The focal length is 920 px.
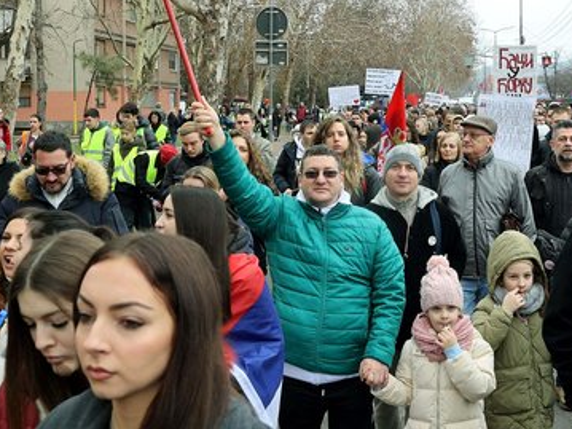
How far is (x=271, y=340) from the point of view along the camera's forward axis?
3451mm

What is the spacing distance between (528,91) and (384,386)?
24.3 ft

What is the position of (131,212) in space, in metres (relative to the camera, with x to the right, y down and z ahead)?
(-1.68, -0.02, 10.46)

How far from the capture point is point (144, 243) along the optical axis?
1.95 meters

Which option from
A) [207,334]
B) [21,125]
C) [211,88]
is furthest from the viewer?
[21,125]

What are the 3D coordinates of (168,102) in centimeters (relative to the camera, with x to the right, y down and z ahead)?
(-978, -944, 7938)

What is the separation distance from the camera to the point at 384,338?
171 inches

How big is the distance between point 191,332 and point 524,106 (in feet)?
24.1

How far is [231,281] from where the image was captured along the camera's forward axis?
3.33 metres

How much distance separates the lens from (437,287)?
13.8ft

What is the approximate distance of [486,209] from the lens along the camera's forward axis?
640cm

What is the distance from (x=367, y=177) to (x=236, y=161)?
3.71 m

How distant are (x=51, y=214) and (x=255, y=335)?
3.59 ft

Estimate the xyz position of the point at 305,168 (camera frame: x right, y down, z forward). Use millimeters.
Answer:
(95, -221, 4399)

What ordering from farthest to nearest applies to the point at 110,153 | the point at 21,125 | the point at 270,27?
the point at 21,125 → the point at 270,27 → the point at 110,153

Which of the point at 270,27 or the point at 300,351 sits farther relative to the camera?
the point at 270,27

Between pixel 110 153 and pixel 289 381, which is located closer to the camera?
pixel 289 381

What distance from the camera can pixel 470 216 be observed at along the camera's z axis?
645 centimetres

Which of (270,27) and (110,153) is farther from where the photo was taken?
(270,27)

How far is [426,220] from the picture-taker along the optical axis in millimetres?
5751

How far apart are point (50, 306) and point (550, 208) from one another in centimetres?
531

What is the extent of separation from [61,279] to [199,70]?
97.5 ft

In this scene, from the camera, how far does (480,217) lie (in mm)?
6403
